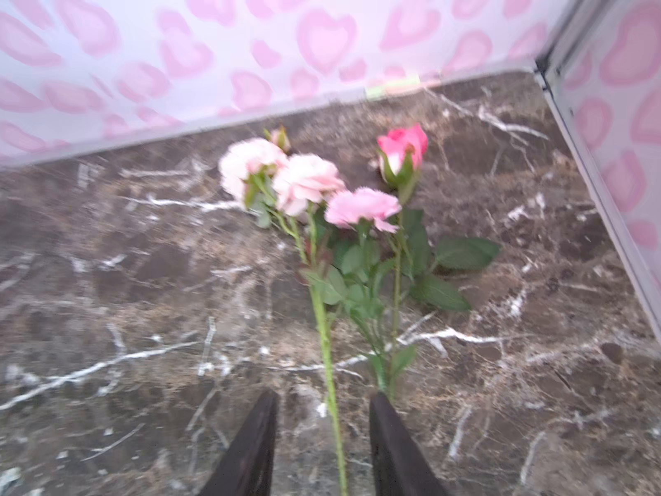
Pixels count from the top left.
the magenta bud located at (x=403, y=146) depth value (centimeters) = 28.8
closer one (the spot at pixel (x=507, y=140), the spot at pixel (x=302, y=474)) = spot at pixel (x=302, y=474)
Distance (the magenta bud located at (x=403, y=146), the spot at pixel (x=302, y=474)) (centimeters) = 30.3
distance camera to the spot at pixel (x=189, y=114) (centimeters) = 40.6
the spot at pixel (x=67, y=327) distance to camera (centimeters) = 31.3
